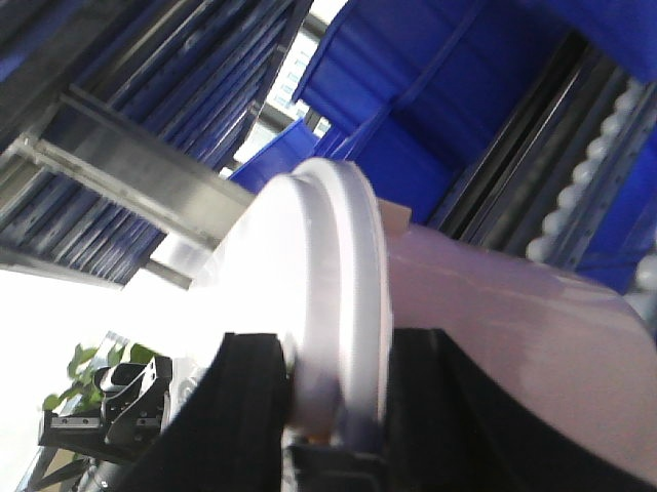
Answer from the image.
Distance to pixel x=129, y=371 exceeds distance to pixel x=426, y=319 by how much?
Options: 0.319 m | 0.189 m
0.319 m
Along the viewing direction, how far away is pixel x=607, y=410?
Options: 0.321 m | 0.147 m
0.147 m
how far apart pixel x=129, y=371 and pixel x=607, y=410
Options: 0.072 m | 0.231 m | 0.413 m | 0.129 m
0.413 m
Is the separation between pixel x=255, y=350 and the camera under 0.15 m?
Options: No | Yes
Yes
Depth reading at pixel x=434, y=435?
Options: 0.157 m | 0.083 m | 0.297 m
0.083 m
Please tell me the depth of pixel x=265, y=338 as seen from the camera.
Options: 0.394 m | 0.205 m | 0.107 m | 0.055 m
0.107 m
Find the depth of pixel x=227, y=316.
Options: 0.114 m | 0.172 m
0.172 m
How far apart are pixel x=265, y=338 and pixel x=434, y=435 in real space, point to point?
Options: 0.074 m | 0.022 m | 0.012 m | 0.040 m
0.040 m
